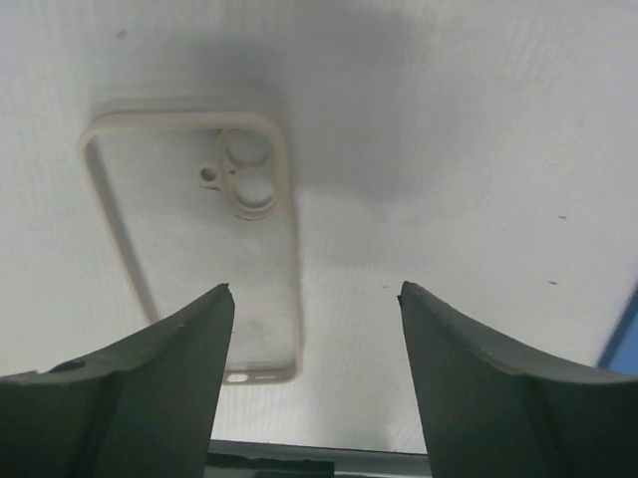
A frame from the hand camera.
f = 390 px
Input: Camera-to-spot at pixel column 355, row 146 range, in millimetres?
Output: 149
Input: Which has the larger depth value, the spot at pixel column 222, row 230 or the spot at pixel column 297, row 334?
Output: spot at pixel column 297, row 334
Input: Is the separation between the spot at pixel column 477, row 210 and the camera under 90 mm?
Output: no
Input: Estimate how far from the lens the spot at pixel column 398, row 249 is. Report lengths in millimetres.
Output: 179
